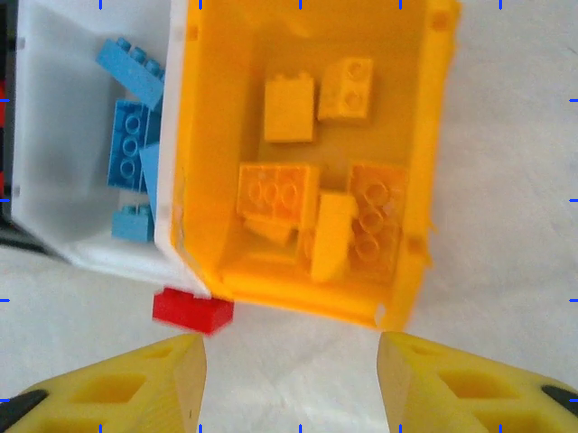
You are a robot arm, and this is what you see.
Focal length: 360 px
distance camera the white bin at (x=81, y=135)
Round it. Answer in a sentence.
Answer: It's about 25 centimetres away.
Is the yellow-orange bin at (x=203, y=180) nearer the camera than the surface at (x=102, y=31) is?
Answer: yes
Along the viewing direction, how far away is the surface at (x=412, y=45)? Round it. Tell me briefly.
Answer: 19 centimetres or so.
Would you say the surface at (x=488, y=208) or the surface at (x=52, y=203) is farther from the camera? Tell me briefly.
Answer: The surface at (x=52, y=203), I'd say.
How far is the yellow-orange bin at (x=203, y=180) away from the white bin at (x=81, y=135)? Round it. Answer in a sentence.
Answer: It comes to 12 centimetres.
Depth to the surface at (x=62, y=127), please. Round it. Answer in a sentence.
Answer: The surface at (x=62, y=127) sits about 23 centimetres away.
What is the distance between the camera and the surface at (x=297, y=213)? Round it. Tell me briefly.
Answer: 19 centimetres from the camera.
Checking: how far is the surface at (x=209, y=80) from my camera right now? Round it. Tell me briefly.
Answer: Around 18 centimetres.
